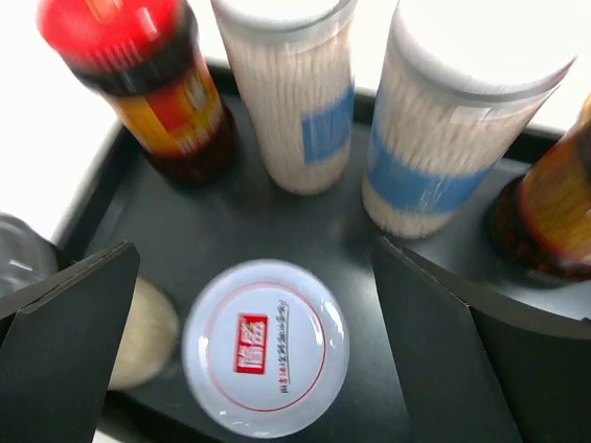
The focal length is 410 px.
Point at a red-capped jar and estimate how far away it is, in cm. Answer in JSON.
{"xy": [117, 19], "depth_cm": 16.8}
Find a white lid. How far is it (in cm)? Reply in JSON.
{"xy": [487, 29], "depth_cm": 12.4}
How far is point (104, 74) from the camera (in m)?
0.177
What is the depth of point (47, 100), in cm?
33.6
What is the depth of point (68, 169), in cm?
30.6
